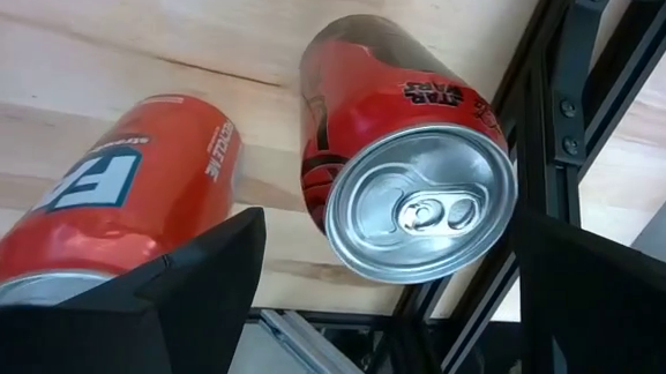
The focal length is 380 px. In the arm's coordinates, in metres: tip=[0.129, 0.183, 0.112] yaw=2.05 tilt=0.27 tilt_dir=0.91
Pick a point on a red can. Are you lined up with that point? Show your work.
Red can: pixel (409, 179)
Spot straight below the gripper: (398, 227)
Gap right in the picture ≈ 0.002 m
Gap up in the picture ≈ 0.018 m
Picture right, in the arm's axes = (cos(yaw), sin(yaw)) = (cos(2.05), sin(2.05)) = (-0.461, 0.887)
Picture up, in the arm's axes = (-sin(yaw), cos(yaw)) = (-0.887, -0.461)
Move = gap right × picture right + gap up × picture up = 0.002 × (-0.461, 0.887) + 0.018 × (-0.887, -0.461) = (-0.017, -0.007) m
Target = tip + move = (0.129, 0.183) + (-0.017, -0.007) = (0.112, 0.176) m
Length of the move = √((-0.017)² + (-0.007)²) = 0.018 m
Lined up (within 0.02 m)? 0.018 < 0.02, so yes
